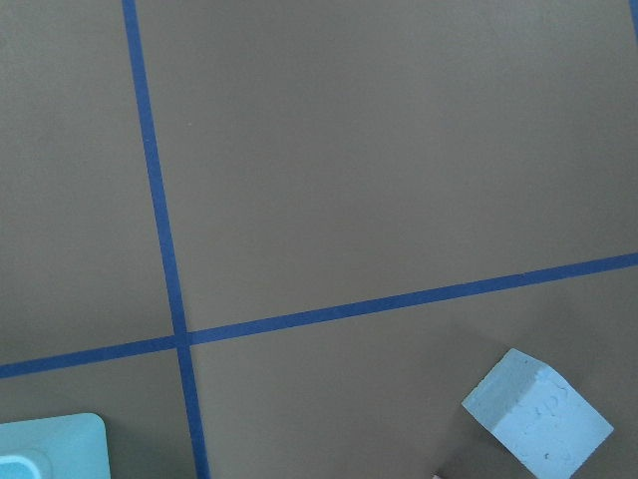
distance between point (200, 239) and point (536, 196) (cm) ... 27
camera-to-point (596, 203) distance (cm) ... 37
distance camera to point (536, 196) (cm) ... 37
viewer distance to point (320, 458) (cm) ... 36
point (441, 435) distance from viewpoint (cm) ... 36
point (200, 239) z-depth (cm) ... 36
